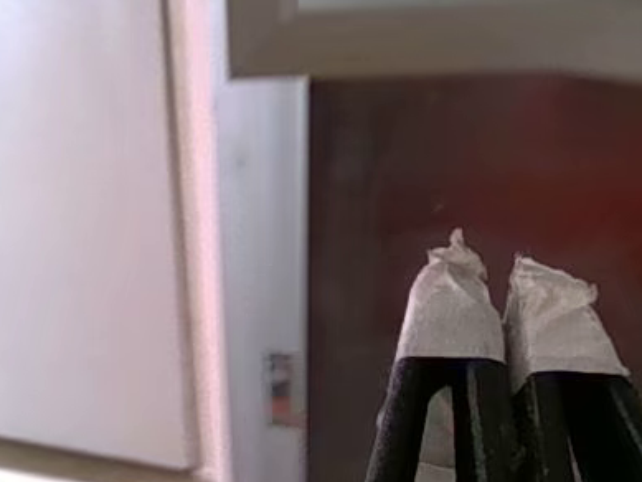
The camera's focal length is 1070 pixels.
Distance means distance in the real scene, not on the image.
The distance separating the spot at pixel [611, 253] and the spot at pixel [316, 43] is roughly 0.370 m.
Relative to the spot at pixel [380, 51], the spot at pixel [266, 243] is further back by 0.338 m.
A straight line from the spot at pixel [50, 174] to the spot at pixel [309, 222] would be 0.416 m long.
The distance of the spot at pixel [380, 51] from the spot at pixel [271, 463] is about 0.561 m.
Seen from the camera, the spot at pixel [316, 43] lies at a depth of 0.527 m.
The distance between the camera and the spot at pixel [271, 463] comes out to 1.004 m.
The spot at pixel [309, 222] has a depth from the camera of 0.858 m.
